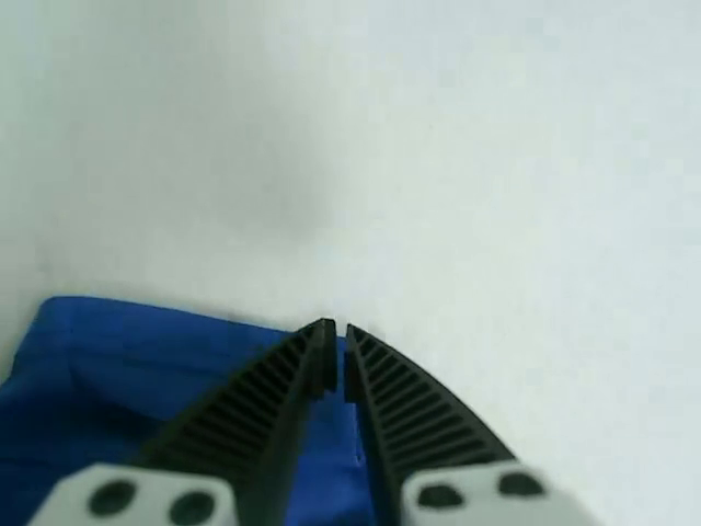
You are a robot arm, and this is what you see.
> What distance separates the surface at x=504, y=48 from the camera? Roughly is fine.
The distance between the camera and the surface at x=504, y=48 comes out to 152 millimetres.
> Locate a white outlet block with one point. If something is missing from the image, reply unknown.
unknown
> Determine the distance from the blue shirt at x=111, y=384 to the surface at x=313, y=88. Roughly is fine. If something is missing from the image, reply unknown.
The Euclidean distance from the blue shirt at x=111, y=384 to the surface at x=313, y=88 measures 107 millimetres.
